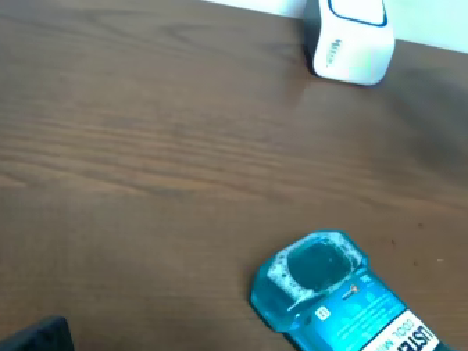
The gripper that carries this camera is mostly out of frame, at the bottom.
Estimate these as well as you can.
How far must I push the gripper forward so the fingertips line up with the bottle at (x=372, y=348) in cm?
10.3 centimetres
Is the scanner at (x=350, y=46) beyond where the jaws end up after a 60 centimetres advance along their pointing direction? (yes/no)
no
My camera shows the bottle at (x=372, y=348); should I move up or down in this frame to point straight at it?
down
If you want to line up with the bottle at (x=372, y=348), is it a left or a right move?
right
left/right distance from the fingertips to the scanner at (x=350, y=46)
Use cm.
right 6.8 centimetres
